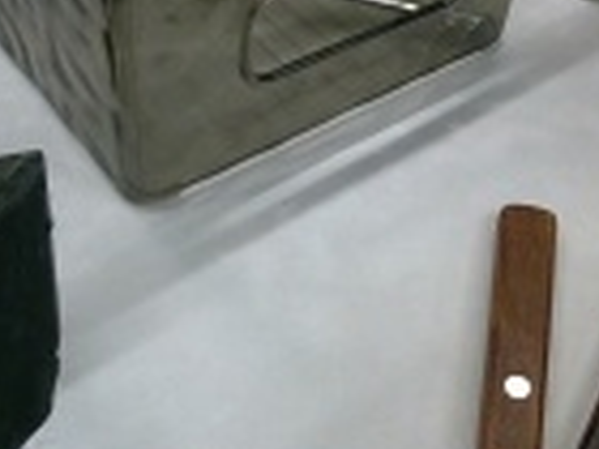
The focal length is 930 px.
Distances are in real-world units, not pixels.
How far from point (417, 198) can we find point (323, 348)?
0.059 m

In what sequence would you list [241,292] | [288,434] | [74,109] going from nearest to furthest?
[288,434]
[241,292]
[74,109]

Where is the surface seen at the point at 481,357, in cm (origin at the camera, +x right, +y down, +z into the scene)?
(4.6, 3.3, 23.8)

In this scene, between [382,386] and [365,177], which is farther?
[365,177]

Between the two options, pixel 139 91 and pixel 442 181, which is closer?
pixel 139 91

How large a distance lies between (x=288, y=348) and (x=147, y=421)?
3.9 centimetres

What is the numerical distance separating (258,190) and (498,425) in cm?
9.8

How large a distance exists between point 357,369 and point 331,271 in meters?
0.031

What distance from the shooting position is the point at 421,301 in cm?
24.8

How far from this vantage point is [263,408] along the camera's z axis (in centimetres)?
22.5

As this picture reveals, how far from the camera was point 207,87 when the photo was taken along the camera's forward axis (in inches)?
9.54

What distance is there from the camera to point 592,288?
0.834ft

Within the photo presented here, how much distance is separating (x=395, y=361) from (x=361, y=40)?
0.095m

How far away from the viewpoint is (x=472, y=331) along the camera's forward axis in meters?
0.243

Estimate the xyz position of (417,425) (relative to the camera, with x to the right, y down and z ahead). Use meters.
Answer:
(0.028, 0.047, 0.225)

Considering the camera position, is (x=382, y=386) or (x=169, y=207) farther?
(x=169, y=207)

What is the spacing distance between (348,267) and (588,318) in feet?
0.214

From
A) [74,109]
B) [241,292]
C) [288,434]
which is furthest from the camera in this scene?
[74,109]

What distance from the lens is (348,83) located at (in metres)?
0.280

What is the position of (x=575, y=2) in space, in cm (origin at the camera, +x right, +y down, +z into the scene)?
(10.5, -8.4, 34.3)

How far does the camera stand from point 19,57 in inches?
11.44

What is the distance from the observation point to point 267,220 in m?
0.263

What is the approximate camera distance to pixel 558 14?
337mm
